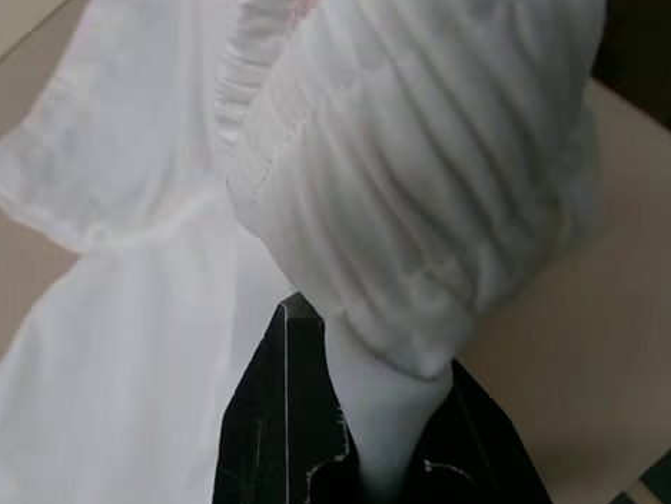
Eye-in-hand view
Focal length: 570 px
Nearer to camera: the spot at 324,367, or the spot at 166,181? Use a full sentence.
Weighing the spot at 324,367 against the spot at 166,181 for camera distance, the nearer is the spot at 324,367.
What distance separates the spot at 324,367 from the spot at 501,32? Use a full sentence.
Going straight from the spot at 324,367 to the spot at 501,32 covers 1.8 inches.
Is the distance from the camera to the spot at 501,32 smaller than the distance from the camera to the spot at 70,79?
yes
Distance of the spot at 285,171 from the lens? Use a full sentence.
The image puts the spot at 285,171 at a depth of 2.5 inches.
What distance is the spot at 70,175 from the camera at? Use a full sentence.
In camera coordinates, the spot at 70,175 has a depth of 10.9 inches.
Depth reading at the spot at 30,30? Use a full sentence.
The spot at 30,30 has a depth from the camera of 14.7 inches.
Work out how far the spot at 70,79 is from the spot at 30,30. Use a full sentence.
The spot at 70,79 and the spot at 30,30 sit about 4.3 inches from each other.
